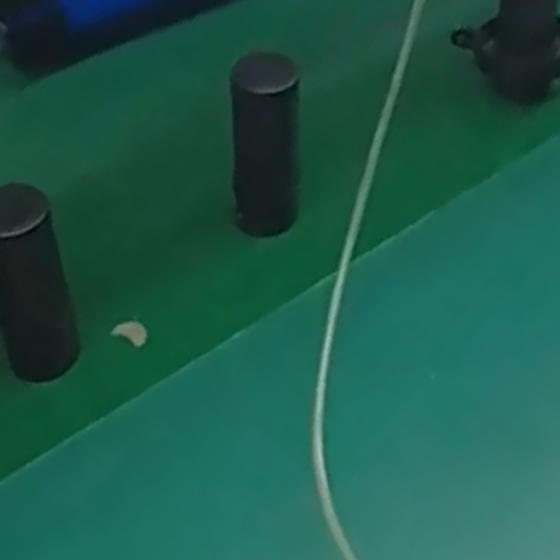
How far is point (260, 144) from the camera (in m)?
0.832
